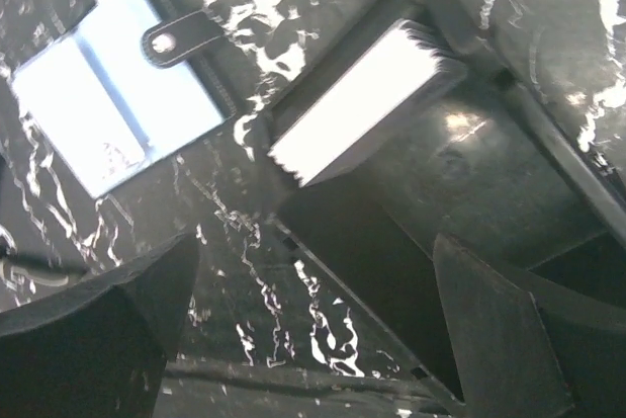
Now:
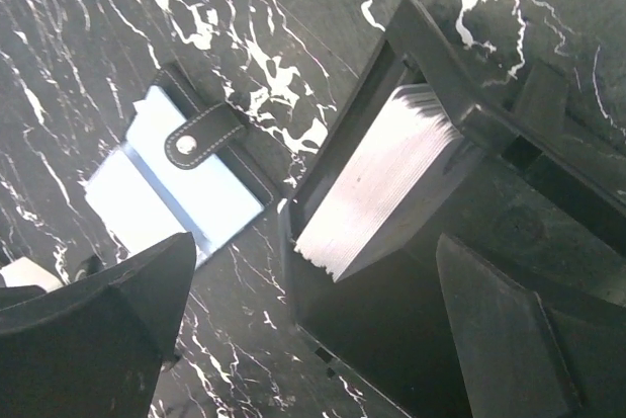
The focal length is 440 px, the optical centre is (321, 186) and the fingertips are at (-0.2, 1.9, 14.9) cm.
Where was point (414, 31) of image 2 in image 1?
out of view
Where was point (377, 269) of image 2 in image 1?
[332, 185]
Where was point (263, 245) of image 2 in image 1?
[211, 160]
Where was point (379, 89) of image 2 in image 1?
[373, 22]
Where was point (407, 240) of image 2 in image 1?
[359, 164]
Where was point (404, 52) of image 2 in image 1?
out of view
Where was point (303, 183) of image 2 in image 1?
[284, 96]
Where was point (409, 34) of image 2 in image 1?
out of view
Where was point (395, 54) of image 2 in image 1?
out of view
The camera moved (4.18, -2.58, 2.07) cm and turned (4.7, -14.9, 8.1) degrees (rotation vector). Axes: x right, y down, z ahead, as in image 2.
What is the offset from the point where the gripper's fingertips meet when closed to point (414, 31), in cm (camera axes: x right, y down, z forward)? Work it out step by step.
Match in image 1: out of view, so can't triangulate
Depth ≈ 13.5 cm
Right of the camera = (x − centre x) × depth ÷ focal length = (414 − 321) × 13.5 ÷ 440 = 2.9 cm
Down from the camera = (y − centre y) × depth ÷ focal length = (31 − 186) × 13.5 ÷ 440 = -4.8 cm
Offset = (right, down, depth) − fingertips = (2.9, -4.8, 13.5) − (-0.2, 1.9, 14.9) = (3.1, -6.7, -1.4) cm
Between the fingers? no
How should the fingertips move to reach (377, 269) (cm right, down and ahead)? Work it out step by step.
Match in image 1: (332, 185)
Lens distortion: small
Corrected for the turn = (332, 185) rotated by (-4.7, 14.9, -8.1) degrees = (452, 212)
Parallax in x = 452 − 377 = 75 px
Pixels from centre = 452 − 321 = 131 px
Depth = (focal length × move right − pixels from centre × move ahead) ÷ parallax = (440 × 4.18 − 131 × 2.07) ÷ 75 = (1839.2 − 271.17) ÷ 75 = 1568.03 ÷ 75 = 20.9 cm
Right of the camera = (x − centre x) × depth ÷ focal length = (377 − 321) × 20.9 ÷ 440 = 2.7 cm
Down from the camera = (y − centre y) × depth ÷ focal length = (269 − 186) × 20.9 ÷ 440 = 3.9 cm
Offset = (right, down, depth) − fingertips = (2.7, 3.9, 20.9) − (-0.2, 1.9, 14.9) = (2.9, 2.0, 6.0) cm
Between the fingers? no
